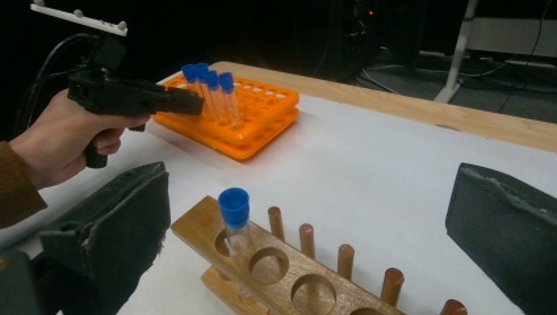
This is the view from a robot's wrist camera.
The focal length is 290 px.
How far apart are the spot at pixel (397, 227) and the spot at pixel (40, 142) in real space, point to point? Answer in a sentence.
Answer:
Taking depth into account, the spot at pixel (397, 227) and the spot at pixel (40, 142) are 13.8 inches apart.
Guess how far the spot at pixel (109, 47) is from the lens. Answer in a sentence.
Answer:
Measured from the camera, the spot at pixel (109, 47) is 11.6 inches away.
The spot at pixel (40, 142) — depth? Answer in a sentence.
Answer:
The camera sees the spot at pixel (40, 142) at a depth of 10.7 inches.
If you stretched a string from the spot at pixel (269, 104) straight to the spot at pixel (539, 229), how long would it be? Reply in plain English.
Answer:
Straight-line distance, the spot at pixel (269, 104) to the spot at pixel (539, 229): 13.8 inches.
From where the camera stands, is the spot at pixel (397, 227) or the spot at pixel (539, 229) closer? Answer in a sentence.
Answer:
Between the spot at pixel (397, 227) and the spot at pixel (539, 229), the one more in the foreground is the spot at pixel (539, 229).
